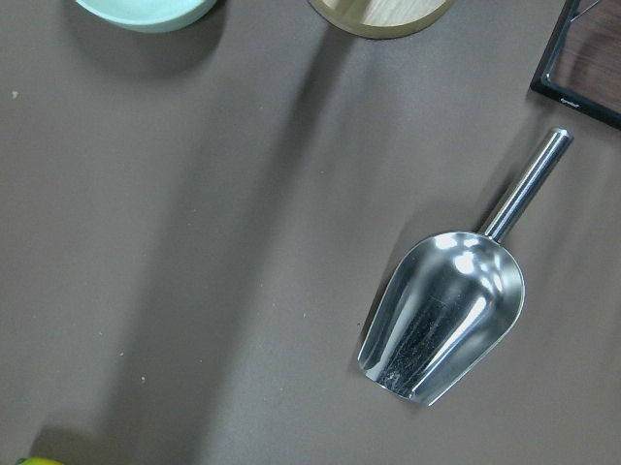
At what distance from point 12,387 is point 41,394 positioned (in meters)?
0.02

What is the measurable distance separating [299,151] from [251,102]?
0.06 meters

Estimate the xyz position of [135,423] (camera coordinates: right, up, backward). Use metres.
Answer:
(-0.145, -0.159, -0.368)

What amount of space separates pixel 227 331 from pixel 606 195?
1.113 ft

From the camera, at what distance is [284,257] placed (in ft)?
1.22

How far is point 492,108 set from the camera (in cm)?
37.7

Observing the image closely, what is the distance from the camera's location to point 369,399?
1.225ft

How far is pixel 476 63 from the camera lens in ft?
1.24

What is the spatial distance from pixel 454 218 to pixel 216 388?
0.24 m

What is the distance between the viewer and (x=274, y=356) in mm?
371

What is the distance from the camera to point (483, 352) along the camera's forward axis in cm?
34.3

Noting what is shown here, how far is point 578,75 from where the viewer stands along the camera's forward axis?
0.37m

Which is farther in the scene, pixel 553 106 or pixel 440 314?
pixel 553 106

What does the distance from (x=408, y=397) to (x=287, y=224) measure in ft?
0.56

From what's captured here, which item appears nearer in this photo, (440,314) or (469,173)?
(440,314)

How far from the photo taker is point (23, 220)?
366 mm

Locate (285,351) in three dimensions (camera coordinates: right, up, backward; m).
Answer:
(-0.022, -0.100, -0.372)

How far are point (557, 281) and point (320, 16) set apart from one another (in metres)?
0.30

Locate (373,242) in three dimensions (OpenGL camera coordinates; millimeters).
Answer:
(51, -10, -374)

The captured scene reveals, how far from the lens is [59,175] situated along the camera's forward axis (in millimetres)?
367
